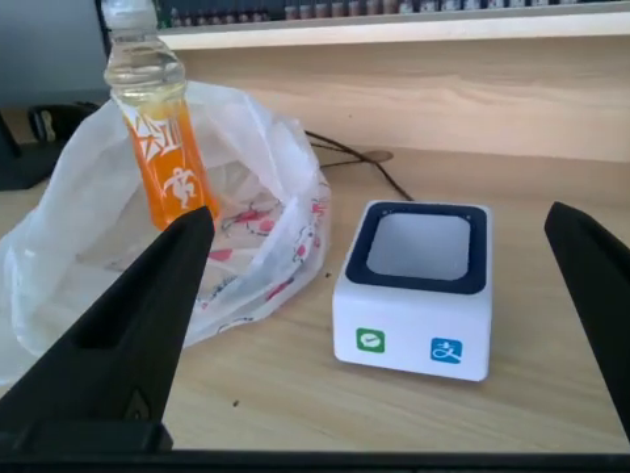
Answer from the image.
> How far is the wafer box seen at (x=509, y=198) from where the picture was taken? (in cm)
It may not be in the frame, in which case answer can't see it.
can't see it
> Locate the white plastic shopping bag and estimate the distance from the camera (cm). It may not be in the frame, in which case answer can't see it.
(x=78, y=275), 41 cm
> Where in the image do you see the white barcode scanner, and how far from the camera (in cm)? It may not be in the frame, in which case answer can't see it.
(x=412, y=289), 27 cm
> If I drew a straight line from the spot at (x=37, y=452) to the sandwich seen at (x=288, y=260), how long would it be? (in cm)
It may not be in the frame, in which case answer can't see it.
can't see it
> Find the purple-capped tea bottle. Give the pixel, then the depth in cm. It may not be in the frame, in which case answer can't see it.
can't see it
